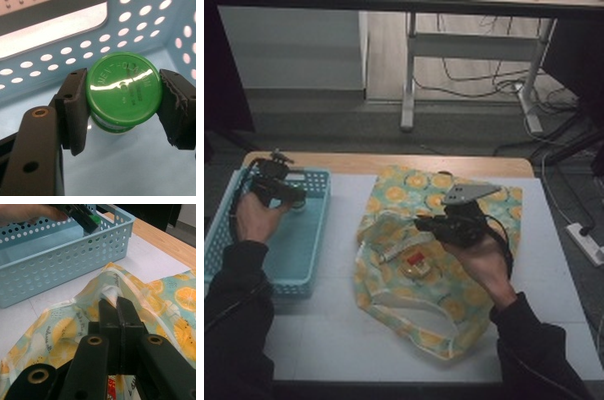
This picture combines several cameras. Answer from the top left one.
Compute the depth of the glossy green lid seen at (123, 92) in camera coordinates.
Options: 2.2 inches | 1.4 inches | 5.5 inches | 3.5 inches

3.5 inches

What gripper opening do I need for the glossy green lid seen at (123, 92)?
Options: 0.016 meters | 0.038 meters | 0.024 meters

0.038 meters

